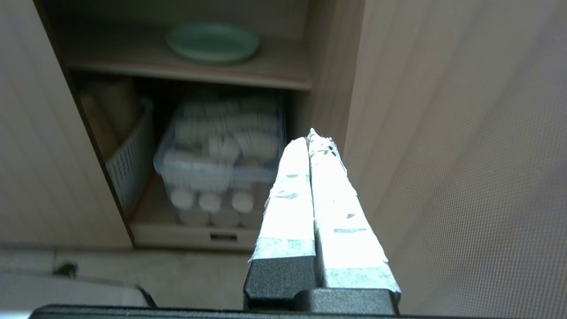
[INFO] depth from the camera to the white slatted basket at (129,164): 73.0 cm
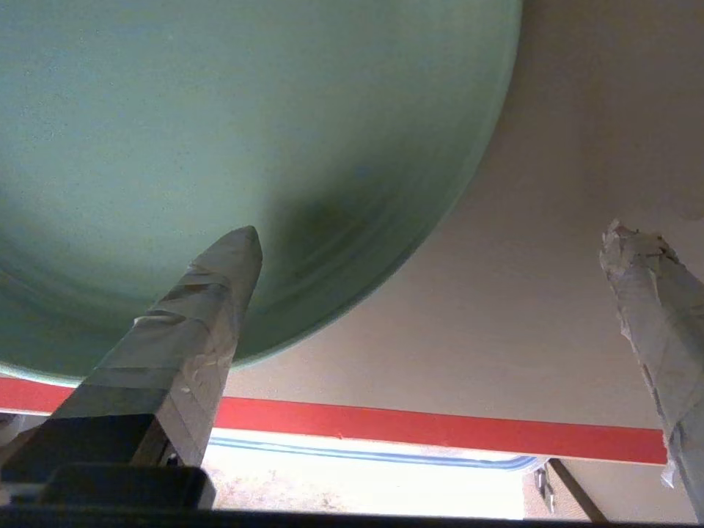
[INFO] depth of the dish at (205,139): 14.5 cm
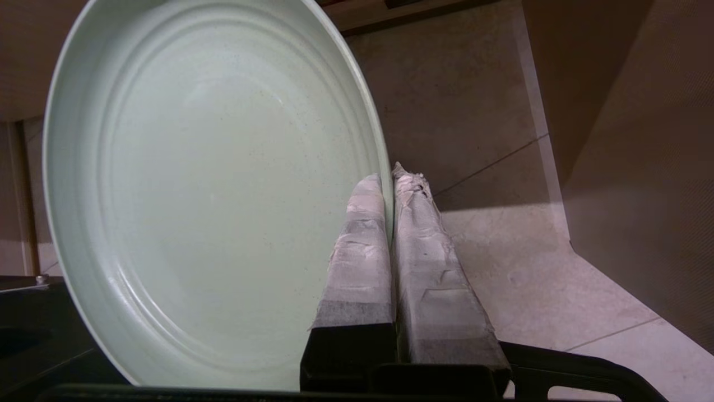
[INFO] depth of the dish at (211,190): 18.8 cm
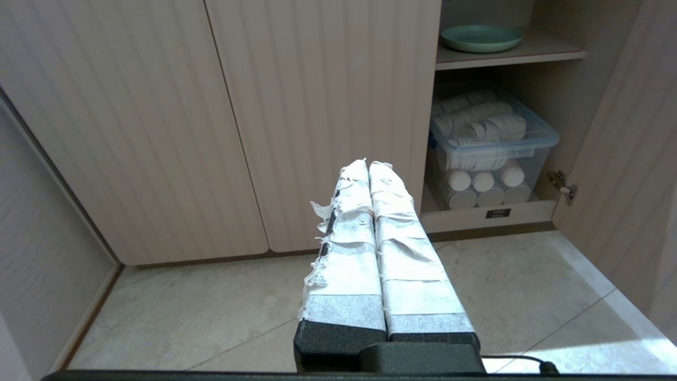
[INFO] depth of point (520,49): 83.9 cm
